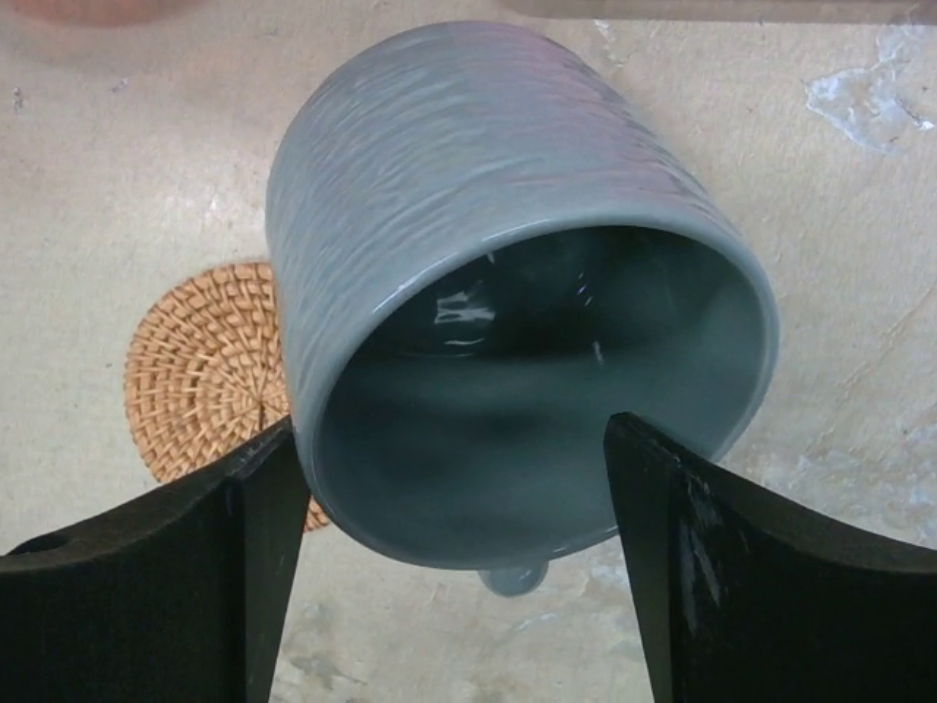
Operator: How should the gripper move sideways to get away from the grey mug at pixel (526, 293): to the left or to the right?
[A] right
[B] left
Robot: [B] left
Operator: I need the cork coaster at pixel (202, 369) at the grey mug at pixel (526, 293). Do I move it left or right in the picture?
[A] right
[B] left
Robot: [A] right
